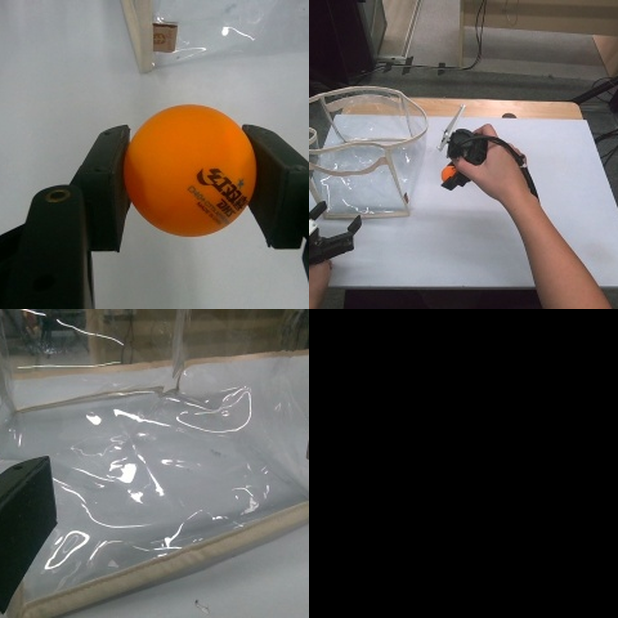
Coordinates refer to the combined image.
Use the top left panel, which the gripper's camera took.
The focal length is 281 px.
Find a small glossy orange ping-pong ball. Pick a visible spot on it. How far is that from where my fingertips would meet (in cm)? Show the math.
Where the fingertips would meet: pixel (187, 170), depth ≈ 11.2 cm
Small glossy orange ping-pong ball: pixel (189, 171), depth ≈ 8.3 cm
Ahead = object depth - fingertip depth = 8.3 - 11.2 = -2.9 cm
Right of the fingertips ≈ -0.2 cm
Down from the fingertips ≈ -0.1 cm
Total distance = √(ahead² + right² + down²) = √((-2.9)² + (-0.2)² + (-0.1)²) = 2.9 cm
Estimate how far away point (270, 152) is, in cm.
8.6
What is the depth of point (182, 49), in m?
0.251
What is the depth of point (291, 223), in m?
0.081
